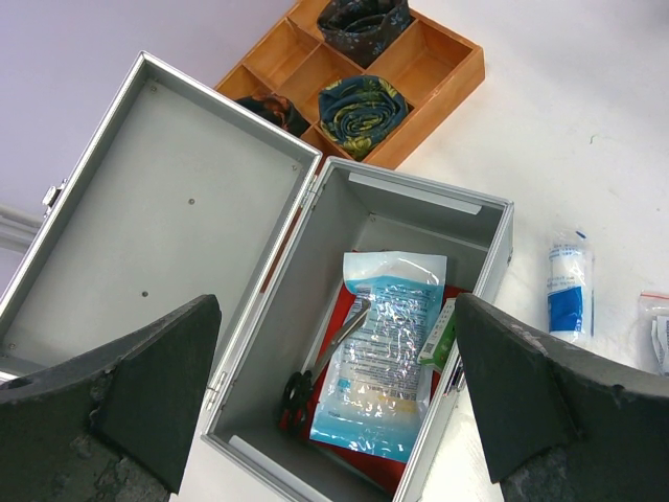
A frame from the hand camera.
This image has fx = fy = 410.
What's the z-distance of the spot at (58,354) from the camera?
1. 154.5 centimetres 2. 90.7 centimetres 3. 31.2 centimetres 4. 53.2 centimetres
3

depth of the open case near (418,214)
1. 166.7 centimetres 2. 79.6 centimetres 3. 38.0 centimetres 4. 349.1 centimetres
3

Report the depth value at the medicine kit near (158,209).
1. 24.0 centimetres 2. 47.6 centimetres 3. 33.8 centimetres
3

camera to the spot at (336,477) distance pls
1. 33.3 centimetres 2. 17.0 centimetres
1

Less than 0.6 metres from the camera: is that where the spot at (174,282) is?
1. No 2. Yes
2

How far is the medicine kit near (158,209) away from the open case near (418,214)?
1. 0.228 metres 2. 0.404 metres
1

